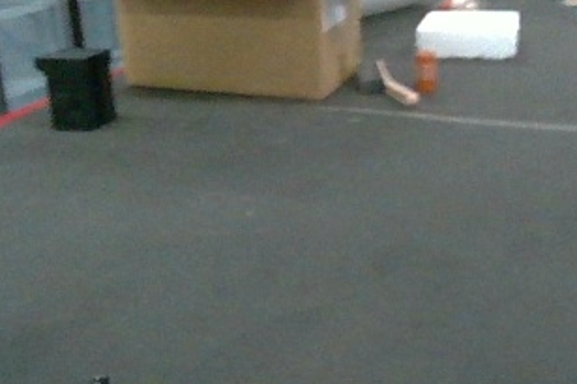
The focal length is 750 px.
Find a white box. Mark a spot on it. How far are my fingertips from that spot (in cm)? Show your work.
Where the fingertips would meet: pixel (421, 377), depth ~ 10.1 cm
White box: pixel (452, 34), depth ~ 186.9 cm
Ahead = object depth - fingertip depth = 186.9 - 10.1 = 176.8 cm
Right of the fingertips ~ 23.3 cm
Down from the fingertips ~ -45.6 cm
Straight-line distance = sqrt(ahead**2 + right**2 + down**2) = sqrt(176.8**2 + 23.3**2 + (-45.6)**2) = 184.1 cm
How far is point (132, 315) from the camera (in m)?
0.772
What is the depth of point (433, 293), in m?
0.814
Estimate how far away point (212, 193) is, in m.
1.075
